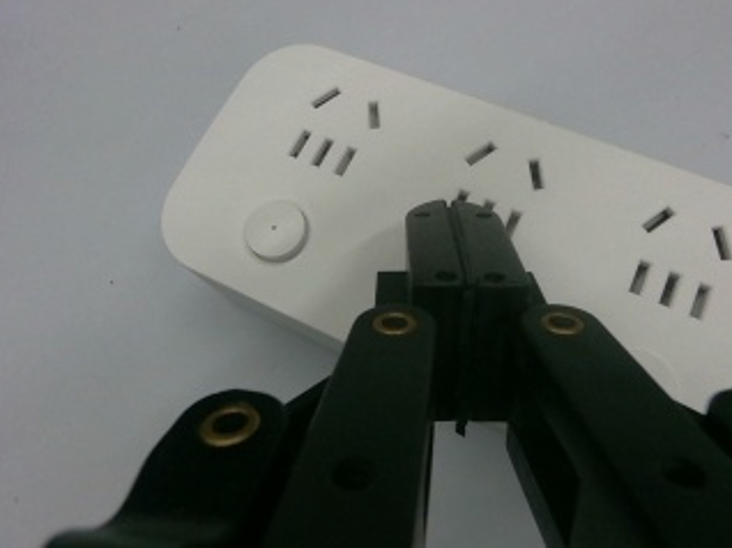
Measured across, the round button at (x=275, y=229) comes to 0.014 metres.
